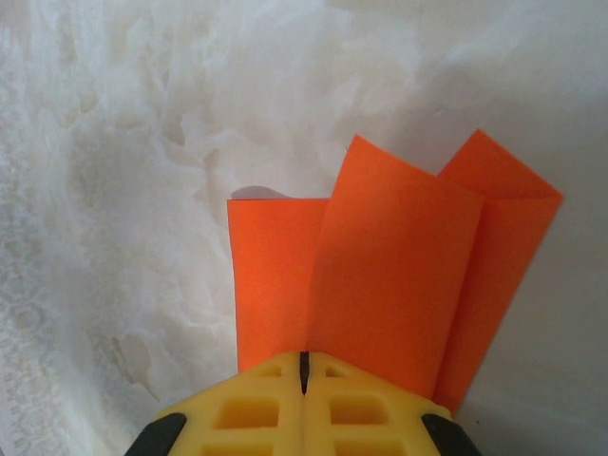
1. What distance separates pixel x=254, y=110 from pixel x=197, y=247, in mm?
50
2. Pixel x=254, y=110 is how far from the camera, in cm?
9.7
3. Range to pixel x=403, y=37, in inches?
2.7
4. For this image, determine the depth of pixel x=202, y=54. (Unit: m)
0.108
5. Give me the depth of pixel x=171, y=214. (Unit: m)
0.131
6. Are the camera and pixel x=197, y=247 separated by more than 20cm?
no
